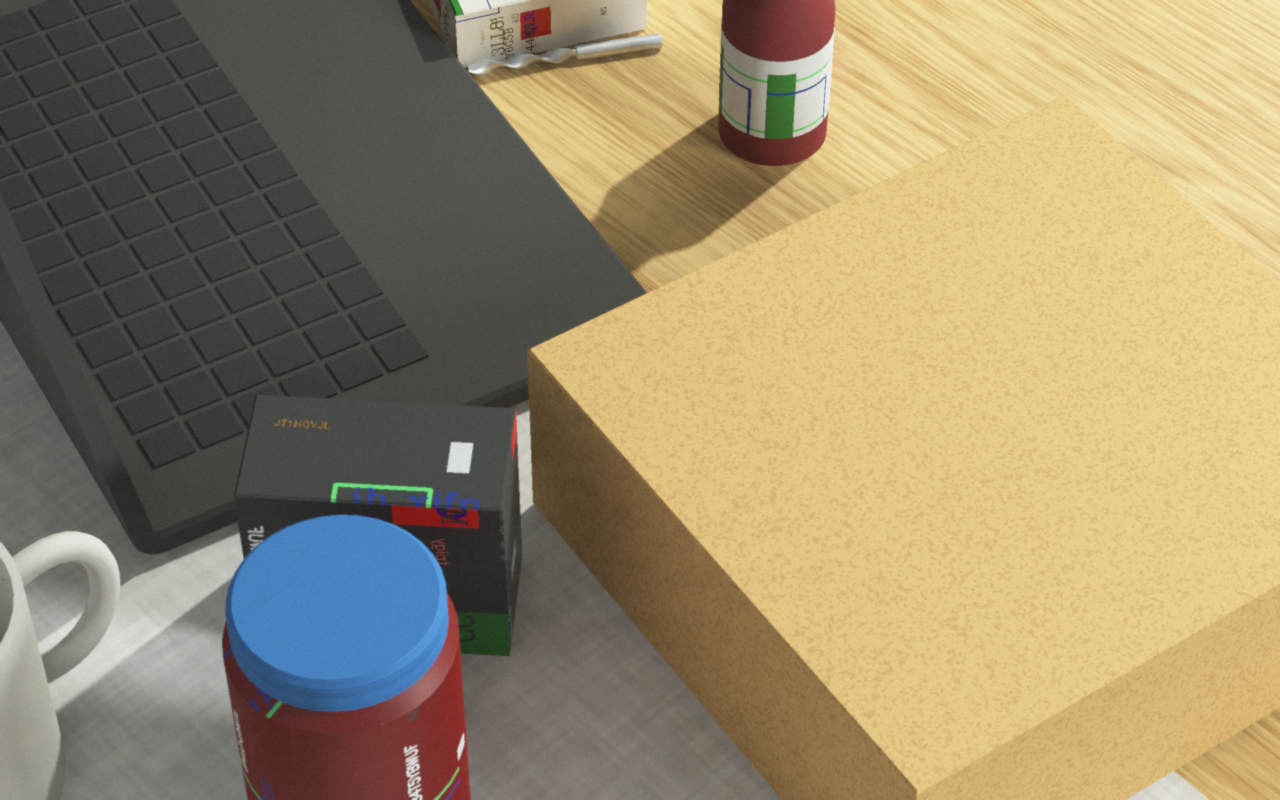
- camera to the laptop at (264, 231) distance pls
Report lengths in m.
- 1.098 m
- What's farther from the viewpoint: the mug at (32, 671) or the spot at (37, 481)?
- The spot at (37, 481)
- Could you estimate how far the spot at (1097, 415) is from the camera in m?
- 0.942 m
- What's the camera depth reading for the jar at (345, 666) in m?
- 0.821 m
- What distance separates the spot at (953, 600) from the camera in m?
- 0.889 m
